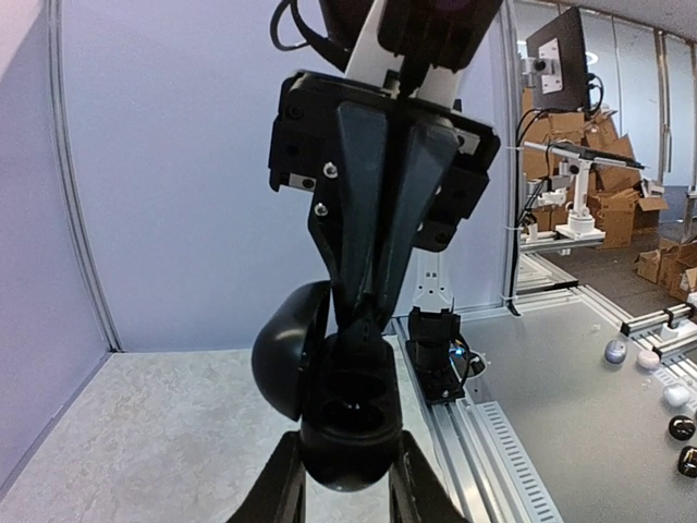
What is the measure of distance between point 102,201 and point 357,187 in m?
0.852

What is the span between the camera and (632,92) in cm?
333.8

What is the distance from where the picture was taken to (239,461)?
48.3 centimetres

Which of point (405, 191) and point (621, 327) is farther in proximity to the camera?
point (621, 327)

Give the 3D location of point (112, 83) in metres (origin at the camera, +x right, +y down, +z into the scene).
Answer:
(-0.521, -0.388, 0.657)

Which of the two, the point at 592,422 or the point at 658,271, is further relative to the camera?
the point at 658,271

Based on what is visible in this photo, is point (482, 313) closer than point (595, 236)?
Yes

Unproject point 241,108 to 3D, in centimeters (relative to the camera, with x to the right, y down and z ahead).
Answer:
(-21.3, -30.3, 69.9)

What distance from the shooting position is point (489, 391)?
581 mm

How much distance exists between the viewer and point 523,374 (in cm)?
61.0

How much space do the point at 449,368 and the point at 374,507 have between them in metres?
0.304

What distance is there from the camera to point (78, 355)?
0.699 meters

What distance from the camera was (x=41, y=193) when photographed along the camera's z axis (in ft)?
2.046

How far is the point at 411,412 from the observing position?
1.850 ft

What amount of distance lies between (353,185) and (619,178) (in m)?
4.503

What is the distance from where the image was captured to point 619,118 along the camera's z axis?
3459 mm

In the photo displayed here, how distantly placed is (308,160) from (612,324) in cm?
85.8
